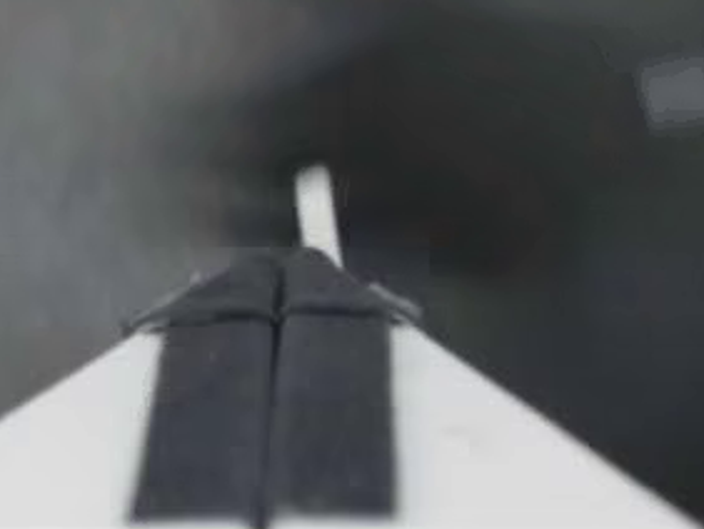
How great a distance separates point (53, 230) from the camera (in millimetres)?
466

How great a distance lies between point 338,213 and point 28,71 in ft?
0.384

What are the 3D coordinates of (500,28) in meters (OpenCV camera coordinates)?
(0.045, -0.072, 0.490)

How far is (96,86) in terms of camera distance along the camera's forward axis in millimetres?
494

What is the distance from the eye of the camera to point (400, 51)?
1.605 feet

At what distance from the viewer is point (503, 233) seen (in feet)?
1.473

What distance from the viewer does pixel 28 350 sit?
44.3 centimetres

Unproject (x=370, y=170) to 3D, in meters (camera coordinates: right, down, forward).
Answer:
(0.005, -0.027, 0.465)

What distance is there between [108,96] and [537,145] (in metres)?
0.133

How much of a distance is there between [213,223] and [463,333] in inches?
3.22

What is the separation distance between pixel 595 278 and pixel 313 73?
0.111 m

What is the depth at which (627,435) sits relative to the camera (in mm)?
409

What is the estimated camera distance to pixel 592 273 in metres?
0.439

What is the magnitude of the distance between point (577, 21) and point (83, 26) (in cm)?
15.5

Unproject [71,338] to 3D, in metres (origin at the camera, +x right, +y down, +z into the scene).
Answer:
(-0.079, 0.021, 0.444)

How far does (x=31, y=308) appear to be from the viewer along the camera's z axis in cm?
45.2

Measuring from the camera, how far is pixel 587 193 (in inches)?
17.84

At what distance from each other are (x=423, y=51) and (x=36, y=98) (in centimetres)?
12.1
